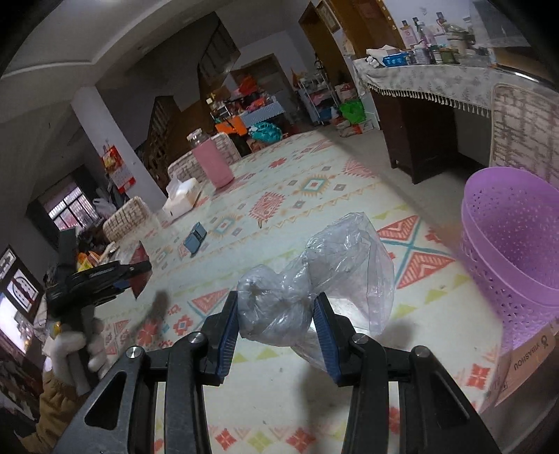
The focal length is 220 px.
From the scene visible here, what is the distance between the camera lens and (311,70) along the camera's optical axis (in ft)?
10.833

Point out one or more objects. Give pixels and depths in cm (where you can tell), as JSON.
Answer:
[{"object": "crumpled clear plastic bag", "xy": [314, 279]}, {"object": "pink tumbler", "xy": [211, 164], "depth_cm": 57.0}, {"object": "small blue case", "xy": [196, 238], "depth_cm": 39.4}, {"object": "white tissue box", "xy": [182, 199], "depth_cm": 57.3}, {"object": "pale glossy tablecloth", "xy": [307, 196], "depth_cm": 34.9}, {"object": "lilac perforated plastic basket", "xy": [507, 251]}]

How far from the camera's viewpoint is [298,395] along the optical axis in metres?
0.136

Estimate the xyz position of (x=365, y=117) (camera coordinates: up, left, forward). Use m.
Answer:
(1.781, -1.284, 2.525)

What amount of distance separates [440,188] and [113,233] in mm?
2183

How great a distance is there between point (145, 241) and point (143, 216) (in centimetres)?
41.1

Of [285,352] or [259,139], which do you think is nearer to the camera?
[285,352]

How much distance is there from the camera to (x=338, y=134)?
9.398ft

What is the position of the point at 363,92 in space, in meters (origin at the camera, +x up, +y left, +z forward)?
(1.191, -0.697, 1.308)

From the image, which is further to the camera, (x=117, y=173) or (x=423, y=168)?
(x=117, y=173)

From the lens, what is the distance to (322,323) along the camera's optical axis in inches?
3.69

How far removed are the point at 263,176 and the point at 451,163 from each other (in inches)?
66.81

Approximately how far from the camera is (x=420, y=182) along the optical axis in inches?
53.16

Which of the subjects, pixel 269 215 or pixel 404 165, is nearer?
pixel 269 215

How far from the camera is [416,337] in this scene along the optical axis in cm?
12.6

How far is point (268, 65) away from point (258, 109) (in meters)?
2.342

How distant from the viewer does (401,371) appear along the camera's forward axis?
5.8 cm

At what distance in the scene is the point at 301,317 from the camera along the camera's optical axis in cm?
11.4
